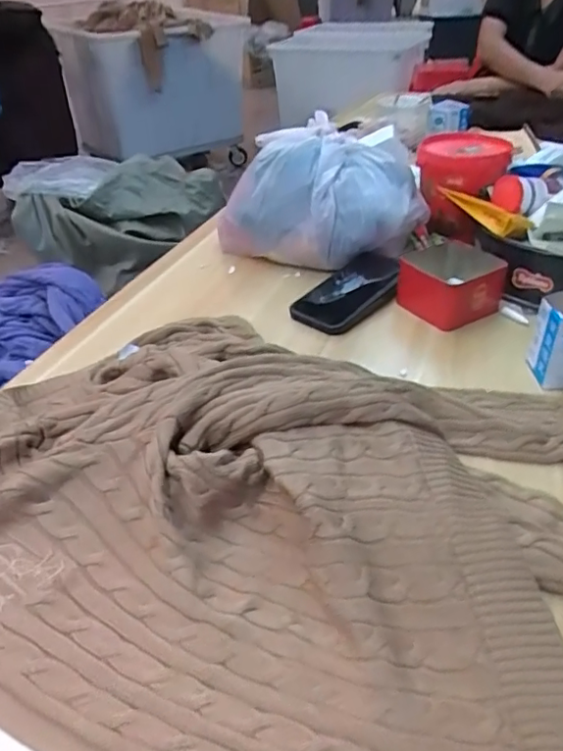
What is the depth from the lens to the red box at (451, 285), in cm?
70.1
